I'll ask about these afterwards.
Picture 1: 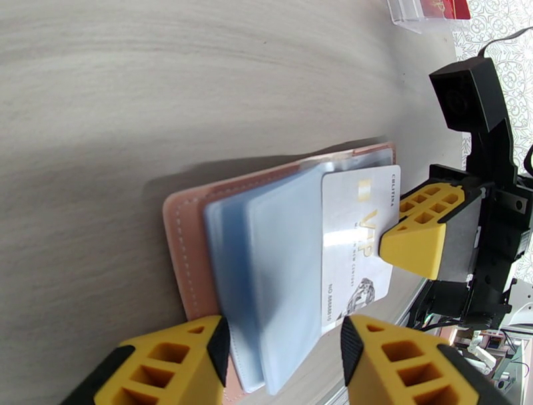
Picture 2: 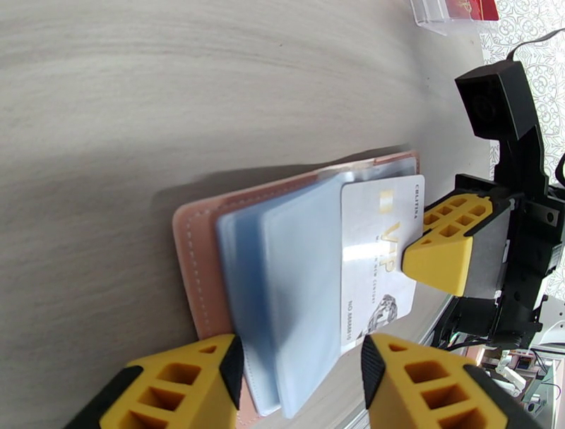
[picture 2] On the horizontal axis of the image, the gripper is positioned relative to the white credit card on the left.
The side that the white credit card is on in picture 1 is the right.
